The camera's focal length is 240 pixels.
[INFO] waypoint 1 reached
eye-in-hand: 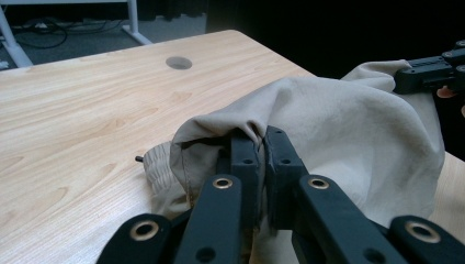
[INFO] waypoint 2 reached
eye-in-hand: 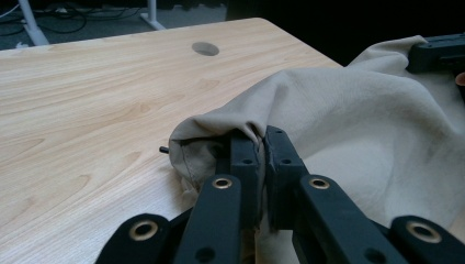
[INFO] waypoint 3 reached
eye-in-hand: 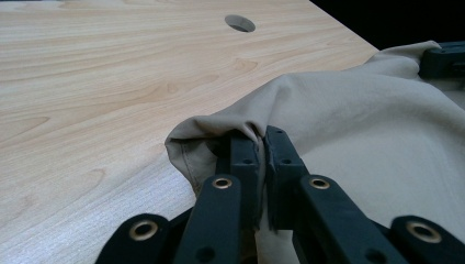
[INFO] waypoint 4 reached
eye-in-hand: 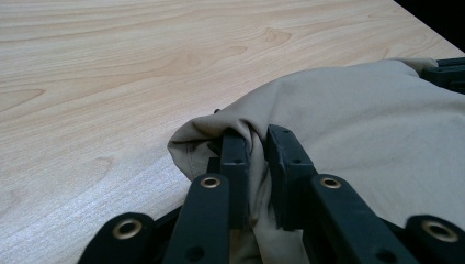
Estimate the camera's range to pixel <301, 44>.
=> 25.9 centimetres
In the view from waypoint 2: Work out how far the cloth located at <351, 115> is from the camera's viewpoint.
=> 15.7 centimetres
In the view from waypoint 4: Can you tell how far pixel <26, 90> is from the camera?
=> 14.7 centimetres
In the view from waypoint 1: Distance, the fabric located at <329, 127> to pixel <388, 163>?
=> 6.0 centimetres
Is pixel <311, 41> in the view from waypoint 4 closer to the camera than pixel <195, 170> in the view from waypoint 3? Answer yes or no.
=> no
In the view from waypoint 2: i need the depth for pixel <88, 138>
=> 24.8 centimetres
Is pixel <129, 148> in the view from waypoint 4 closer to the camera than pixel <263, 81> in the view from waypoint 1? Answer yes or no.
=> yes
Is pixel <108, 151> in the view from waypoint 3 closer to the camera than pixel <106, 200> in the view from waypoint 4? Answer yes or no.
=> no
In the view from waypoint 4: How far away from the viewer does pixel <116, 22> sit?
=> 20.1 centimetres
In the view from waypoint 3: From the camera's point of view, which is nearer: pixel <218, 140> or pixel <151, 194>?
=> pixel <218, 140>
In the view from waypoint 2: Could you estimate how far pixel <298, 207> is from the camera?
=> 7.6 centimetres
